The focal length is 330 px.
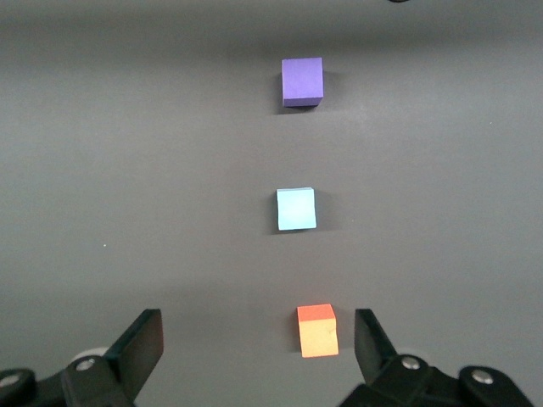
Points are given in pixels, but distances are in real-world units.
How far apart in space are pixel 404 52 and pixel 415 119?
0.373 ft

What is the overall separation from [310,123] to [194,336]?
437 millimetres

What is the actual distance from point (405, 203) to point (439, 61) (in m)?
0.246

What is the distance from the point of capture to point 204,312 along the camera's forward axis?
0.598 metres

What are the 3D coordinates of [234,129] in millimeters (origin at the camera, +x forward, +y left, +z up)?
(567, 67, 130)

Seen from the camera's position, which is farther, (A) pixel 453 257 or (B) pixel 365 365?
(A) pixel 453 257

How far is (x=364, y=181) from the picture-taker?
1.873ft

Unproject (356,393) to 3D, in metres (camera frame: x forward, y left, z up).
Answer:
(0.083, -0.021, -0.048)

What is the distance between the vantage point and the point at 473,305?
1.925 ft

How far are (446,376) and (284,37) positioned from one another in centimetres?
56.2

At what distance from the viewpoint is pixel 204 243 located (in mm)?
586

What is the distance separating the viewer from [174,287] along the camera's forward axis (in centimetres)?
59.5

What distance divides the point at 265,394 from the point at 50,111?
642 mm

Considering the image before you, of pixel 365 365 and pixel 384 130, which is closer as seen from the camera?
pixel 365 365

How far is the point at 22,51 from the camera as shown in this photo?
563 millimetres

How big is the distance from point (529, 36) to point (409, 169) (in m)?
0.292

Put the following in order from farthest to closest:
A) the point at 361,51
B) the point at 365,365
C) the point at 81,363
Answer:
1. the point at 361,51
2. the point at 365,365
3. the point at 81,363

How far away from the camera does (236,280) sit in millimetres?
591

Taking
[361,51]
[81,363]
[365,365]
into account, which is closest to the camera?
[81,363]

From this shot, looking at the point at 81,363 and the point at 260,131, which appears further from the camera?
the point at 260,131

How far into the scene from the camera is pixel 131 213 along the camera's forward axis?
0.584m

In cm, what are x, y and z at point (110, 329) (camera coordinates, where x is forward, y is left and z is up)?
(60.4, 30.2, -23.1)

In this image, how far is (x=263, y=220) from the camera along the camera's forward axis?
581mm
